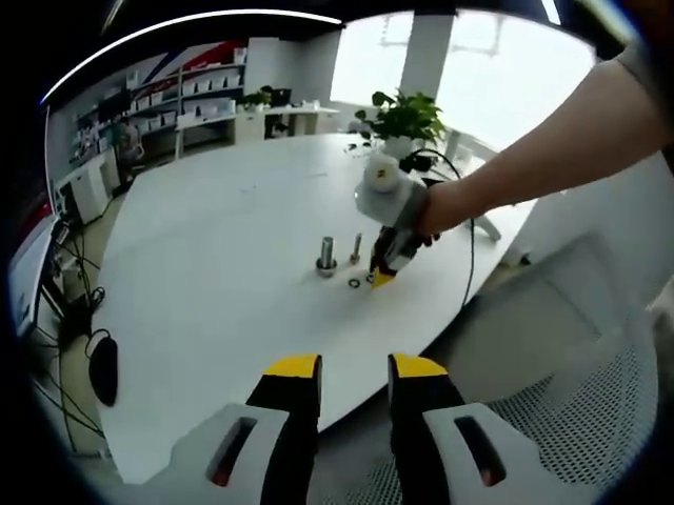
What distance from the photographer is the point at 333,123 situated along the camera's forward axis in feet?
11.045

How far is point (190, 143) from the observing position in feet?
12.571

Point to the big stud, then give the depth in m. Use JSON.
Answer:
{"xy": [326, 255], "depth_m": 0.355}

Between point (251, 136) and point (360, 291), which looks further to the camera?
point (251, 136)

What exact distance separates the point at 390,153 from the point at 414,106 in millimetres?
269

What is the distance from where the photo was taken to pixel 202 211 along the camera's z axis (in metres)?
0.479

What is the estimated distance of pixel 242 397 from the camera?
8.17 inches

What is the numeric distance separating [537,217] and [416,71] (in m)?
2.276

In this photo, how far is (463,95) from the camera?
183.2 centimetres

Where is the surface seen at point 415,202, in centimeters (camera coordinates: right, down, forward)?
(7.5, -6.4, 24.9)

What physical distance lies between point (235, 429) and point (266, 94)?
13.018 ft

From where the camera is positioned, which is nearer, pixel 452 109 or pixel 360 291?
pixel 360 291

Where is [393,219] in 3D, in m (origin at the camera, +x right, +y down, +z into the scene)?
(0.050, -0.046, 0.261)

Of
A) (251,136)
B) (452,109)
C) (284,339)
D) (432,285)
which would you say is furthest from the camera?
(251,136)

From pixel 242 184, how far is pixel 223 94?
551.8 cm

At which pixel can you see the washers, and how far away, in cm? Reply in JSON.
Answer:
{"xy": [355, 282], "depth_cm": 37.6}

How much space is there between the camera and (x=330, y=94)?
3.683 metres

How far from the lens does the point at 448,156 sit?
110.2cm

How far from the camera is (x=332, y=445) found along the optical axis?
0.185m
